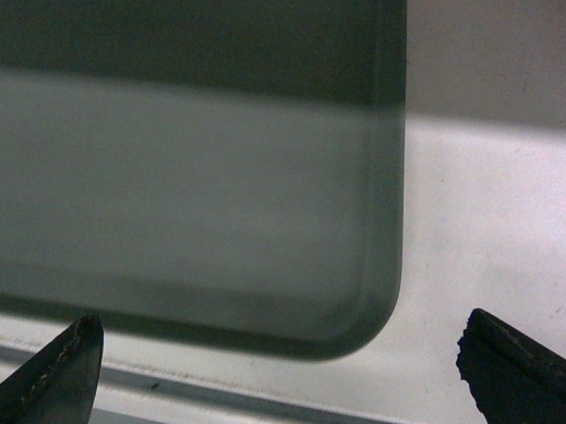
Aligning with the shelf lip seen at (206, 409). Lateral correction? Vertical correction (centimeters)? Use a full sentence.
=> The in-plane displacement between the gripper axis and the shelf lip seen at (206, 409) amounts to 2.1 cm left and 6.8 cm down.
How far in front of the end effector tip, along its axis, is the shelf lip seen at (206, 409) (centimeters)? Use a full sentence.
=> For the fingertips to be even with the shelf lip seen at (206, 409), the arm must advance 2.9 cm.
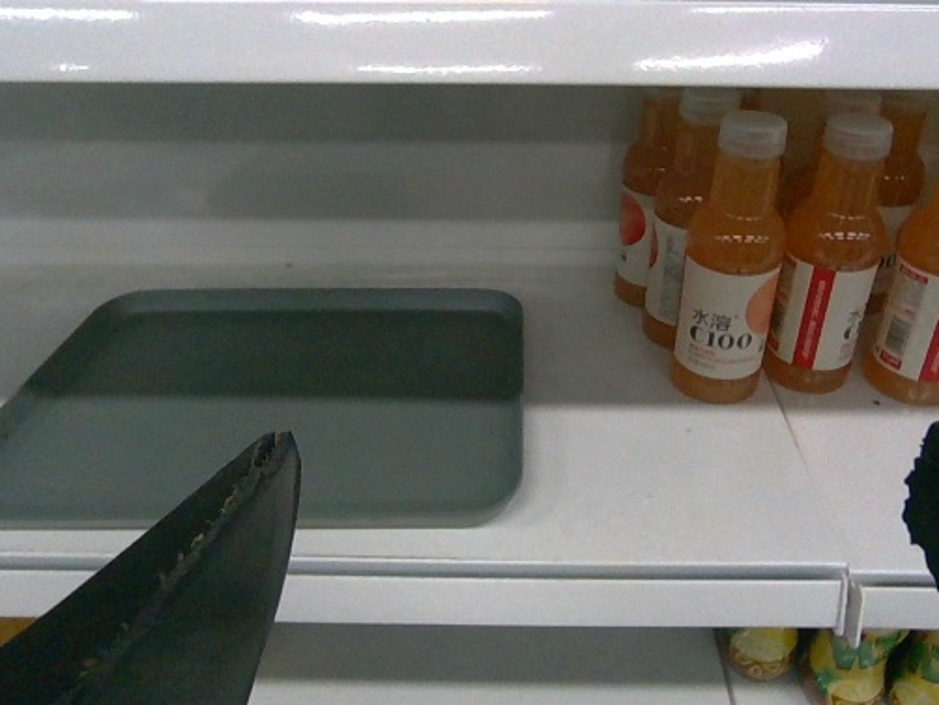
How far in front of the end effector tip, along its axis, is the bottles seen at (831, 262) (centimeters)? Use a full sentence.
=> For the fingertips to be even with the bottles seen at (831, 262), the arm must advance 35.3 cm.
